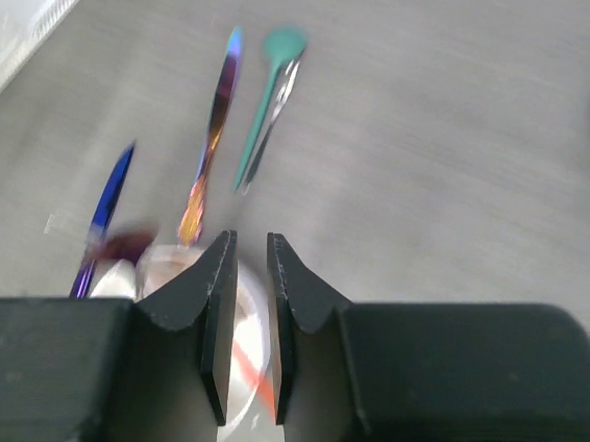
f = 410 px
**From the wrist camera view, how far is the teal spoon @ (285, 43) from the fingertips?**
about 31.2 cm

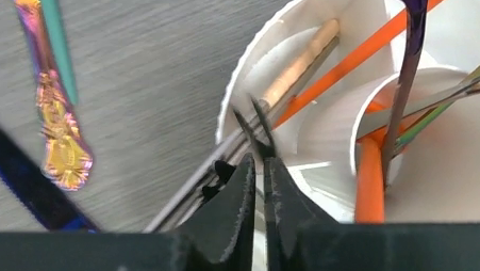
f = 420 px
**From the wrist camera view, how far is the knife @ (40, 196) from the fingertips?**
about 15.2 cm

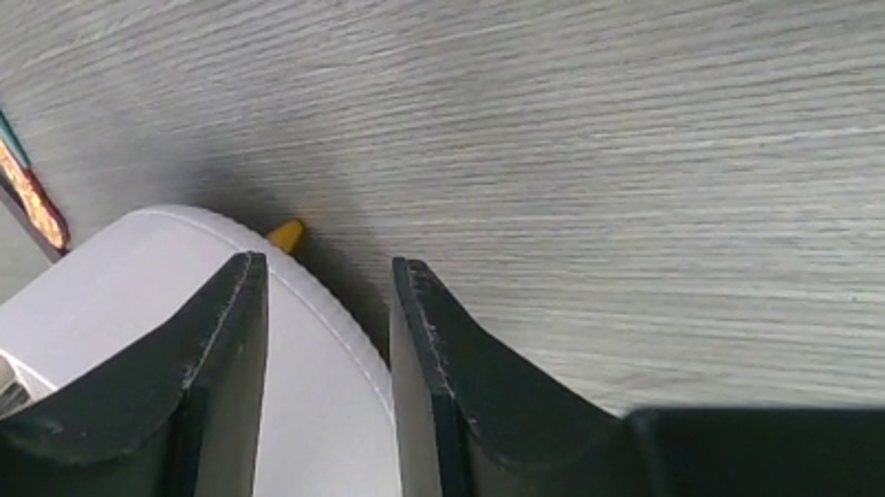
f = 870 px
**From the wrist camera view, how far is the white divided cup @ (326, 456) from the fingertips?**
about 12.9 cm

